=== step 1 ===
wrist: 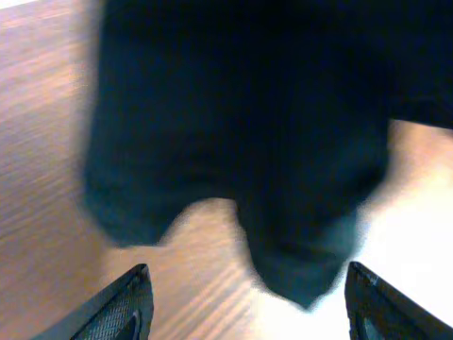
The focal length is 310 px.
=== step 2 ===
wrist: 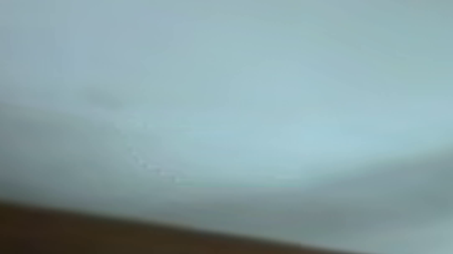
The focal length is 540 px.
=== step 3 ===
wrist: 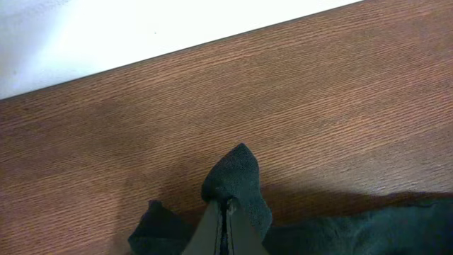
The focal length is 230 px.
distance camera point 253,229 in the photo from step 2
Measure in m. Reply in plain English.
Looks like 0.615 m.
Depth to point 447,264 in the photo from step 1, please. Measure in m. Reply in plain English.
I'd estimate 0.318 m.
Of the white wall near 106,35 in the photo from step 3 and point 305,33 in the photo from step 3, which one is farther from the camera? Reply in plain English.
It's point 305,33 in the photo from step 3.
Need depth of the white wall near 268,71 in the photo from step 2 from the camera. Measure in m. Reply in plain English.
Roughly 0.458 m.
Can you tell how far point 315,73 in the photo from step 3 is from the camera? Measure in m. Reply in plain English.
Roughly 0.224 m from the viewpoint.
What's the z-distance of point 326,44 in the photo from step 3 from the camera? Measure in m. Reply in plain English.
Close to 0.230 m.
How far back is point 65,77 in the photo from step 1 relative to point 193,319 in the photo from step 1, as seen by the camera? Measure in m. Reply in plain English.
Something like 0.092 m.
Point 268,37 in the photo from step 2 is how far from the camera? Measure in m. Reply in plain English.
Maybe 0.435 m.
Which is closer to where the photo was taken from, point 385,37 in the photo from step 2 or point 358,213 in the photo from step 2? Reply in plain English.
Pretty sure it's point 385,37 in the photo from step 2.
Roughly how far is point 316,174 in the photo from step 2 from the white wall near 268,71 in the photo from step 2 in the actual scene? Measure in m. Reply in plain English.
Close to 0.137 m.
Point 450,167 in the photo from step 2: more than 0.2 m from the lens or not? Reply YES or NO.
YES
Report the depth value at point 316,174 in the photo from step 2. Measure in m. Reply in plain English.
Depth: 0.541 m.
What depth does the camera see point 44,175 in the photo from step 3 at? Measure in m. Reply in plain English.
Its depth is about 0.202 m.
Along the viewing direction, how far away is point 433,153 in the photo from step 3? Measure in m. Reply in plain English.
I'd say 0.213 m.
